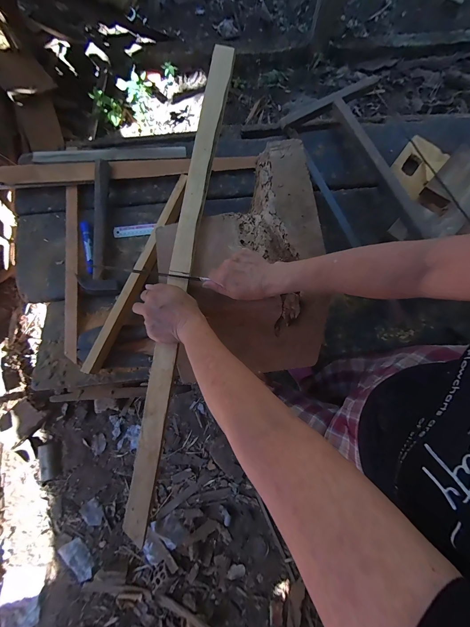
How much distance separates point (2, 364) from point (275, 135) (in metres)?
1.417

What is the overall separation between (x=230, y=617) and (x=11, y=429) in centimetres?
121.3

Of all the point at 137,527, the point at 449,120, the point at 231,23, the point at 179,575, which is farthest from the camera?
the point at 231,23

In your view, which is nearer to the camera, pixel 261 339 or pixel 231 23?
pixel 261 339

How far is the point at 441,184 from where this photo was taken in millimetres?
617

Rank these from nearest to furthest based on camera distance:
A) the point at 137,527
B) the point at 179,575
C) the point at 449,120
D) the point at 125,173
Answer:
the point at 137,527, the point at 125,173, the point at 449,120, the point at 179,575

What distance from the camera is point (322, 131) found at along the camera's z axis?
72.4 cm

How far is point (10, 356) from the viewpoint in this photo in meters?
1.118

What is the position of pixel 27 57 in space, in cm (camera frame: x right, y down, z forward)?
(-95.6, -117.9, 114.4)

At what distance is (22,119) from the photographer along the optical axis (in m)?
1.187

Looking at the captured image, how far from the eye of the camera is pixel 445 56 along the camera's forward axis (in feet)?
5.013

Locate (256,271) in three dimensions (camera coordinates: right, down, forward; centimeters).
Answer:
(3.4, -6.6, 38.8)

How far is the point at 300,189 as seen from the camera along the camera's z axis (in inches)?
19.69

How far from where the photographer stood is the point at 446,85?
1505 millimetres

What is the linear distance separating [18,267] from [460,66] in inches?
99.35

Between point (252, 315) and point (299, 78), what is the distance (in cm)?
173.1

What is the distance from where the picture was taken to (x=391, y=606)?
4.73 inches

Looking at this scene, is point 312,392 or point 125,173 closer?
point 125,173

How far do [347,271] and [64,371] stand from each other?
2.033 feet

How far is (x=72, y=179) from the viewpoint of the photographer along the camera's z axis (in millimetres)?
630

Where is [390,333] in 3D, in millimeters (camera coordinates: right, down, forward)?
(392, 51, 628)

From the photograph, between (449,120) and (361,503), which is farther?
(449,120)

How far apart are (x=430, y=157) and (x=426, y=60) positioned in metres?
1.553
